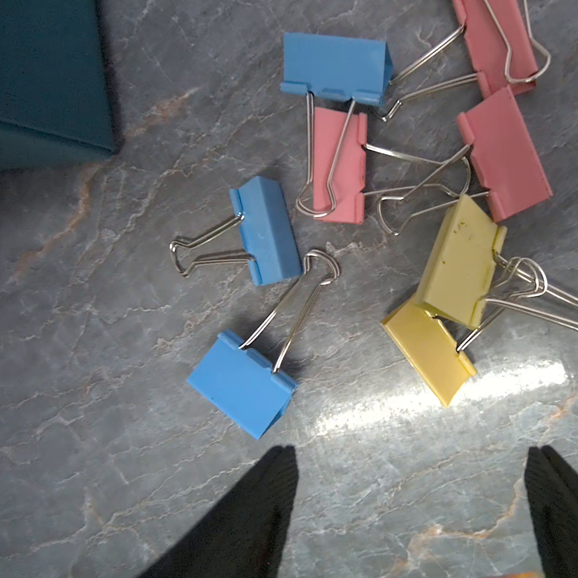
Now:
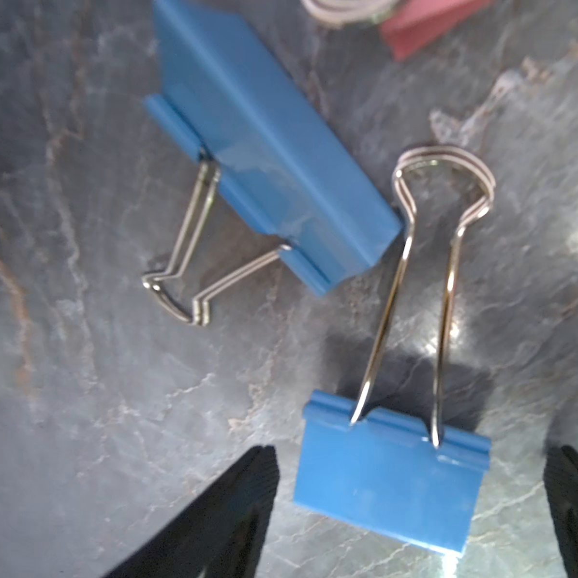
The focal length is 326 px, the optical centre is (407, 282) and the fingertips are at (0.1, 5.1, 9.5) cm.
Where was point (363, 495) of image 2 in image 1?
[227, 387]
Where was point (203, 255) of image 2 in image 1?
[210, 246]
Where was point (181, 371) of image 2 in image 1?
[151, 297]
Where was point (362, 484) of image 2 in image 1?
[229, 381]
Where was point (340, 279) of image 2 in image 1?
[266, 283]
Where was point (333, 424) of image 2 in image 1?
[230, 344]
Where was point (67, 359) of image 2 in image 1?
[76, 261]
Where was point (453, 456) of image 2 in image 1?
[278, 381]
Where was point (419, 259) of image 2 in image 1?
[303, 290]
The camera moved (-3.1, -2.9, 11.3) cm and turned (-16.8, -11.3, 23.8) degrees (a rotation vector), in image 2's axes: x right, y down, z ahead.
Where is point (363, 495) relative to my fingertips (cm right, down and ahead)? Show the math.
Match in image 1: (227, 387)
Lens distortion: small
Without the rotation = (227, 387) rotated by (16.8, 11.3, -23.8) degrees = (342, 329)
Shift in y = 329 - 495 = -166 px
Pixels from centre = 329 - 282 = 47 px
Depth = (focal length × move down - pixels from centre × move ahead) / shift = (326 × (-2.9) - 47 × 11.3) / (-166) = (-945.4 - 531.1) / (-166) = -1476.5 / (-166) = 8.9 cm
Right of the camera ≈ -1.2 cm
Down from the camera ≈ 5.4 cm
From the fingertips = (right, down, depth) - fingertips = (-1.2, 5.4, 8.9) - (0.1, 5.1, 9.5) = (-1.3, 0.3, -0.6) cm
Between the fingers? yes
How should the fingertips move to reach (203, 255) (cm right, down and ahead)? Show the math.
Match in image 1: (210, 246)
Lens distortion: small
Without the rotation = (210, 246) rotated by (16.8, 11.3, -23.8) degrees = (266, 223)
Shift in x = 266 - 203 = 63 px
Pixels from centre = 266 - 407 = -141 px
Depth = (focal length × move right - pixels from centre × move ahead) / shift = (326 × (-3.1) - (-141) × 11.3) / 63 = (-1010.6 - (-1593.3)) / 63 = 582.7 / 63 = 9.2 cm
Right of the camera = (x - centre x) × depth / focal length = (203 - 407) × 9.2 / 326 = -5.8 cm
Down from the camera = (y - centre y) × depth / focal length = (255 - 282) × 9.2 / 326 = -0.8 cm
From the fingertips = (right, down, depth) - fingertips = (-5.8, -0.8, 9.2) - (0.1, 5.1, 9.5) = (-5.9, -5.9, -0.3) cm
Between the fingers? no
